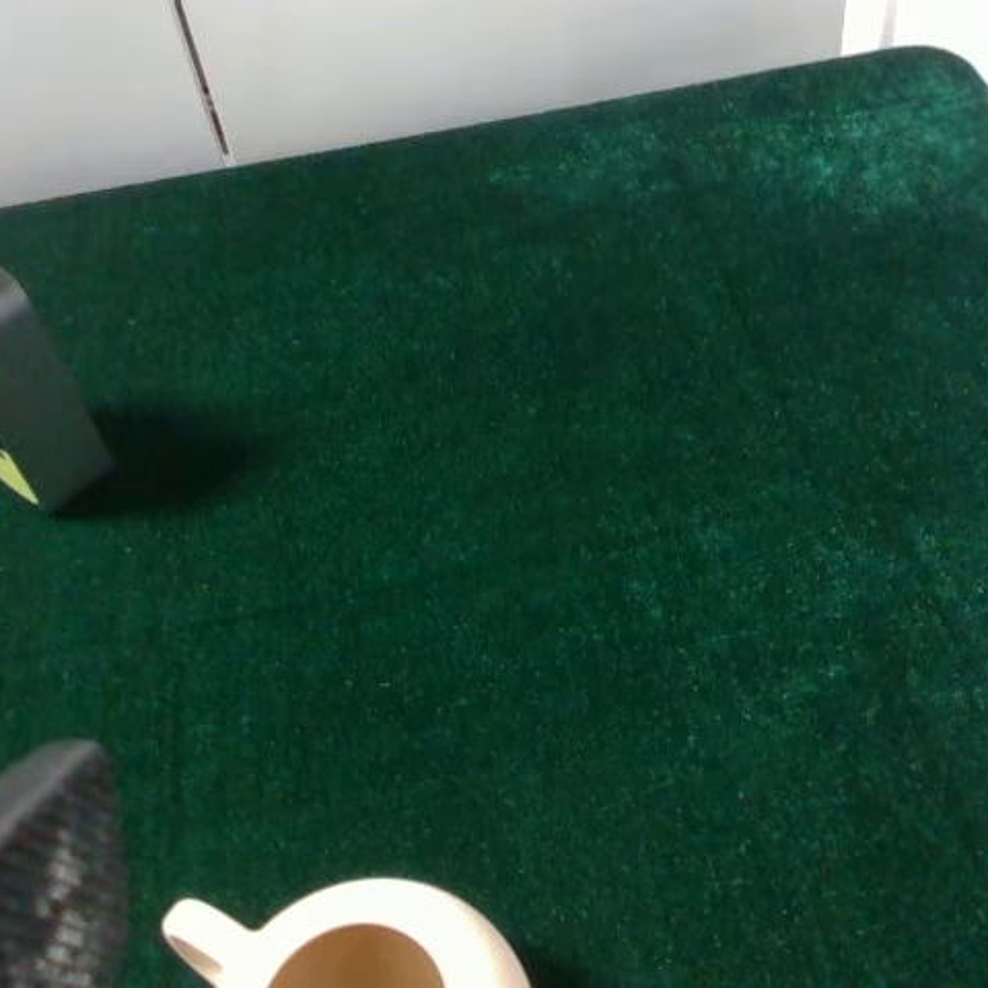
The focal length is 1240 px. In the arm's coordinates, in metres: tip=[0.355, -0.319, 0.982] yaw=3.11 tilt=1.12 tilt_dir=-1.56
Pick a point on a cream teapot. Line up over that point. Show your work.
Cream teapot: at (353, 949)
Going straight down, the gripper lands: below the image
Offset right in the image ≈ -0.076 m
Offset up in the image ≈ 0.075 m
Image right, in the arm's axes = (cos(yaw), sin(yaw)) = (cos(3.11), sin(3.11)) = (-1.000, 0.032)
Image up, in the arm's axes = (-sin(yaw), cos(yaw)) = (-0.032, -1.000)
Move = offset right × image right + offset up × image up = -0.076 × (-1.000, 0.032) + 0.075 × (-0.032, -1.000) = (0.074, -0.077) m
Target = tip + move = (0.355, -0.319) + (0.074, -0.077) = (0.429, -0.396) m
Distance to move = √(0.074² + (-0.077)²) = 0.107 m
Lined up before moving (within 0.02 m)? 0.107 ≥ 0.02, so no
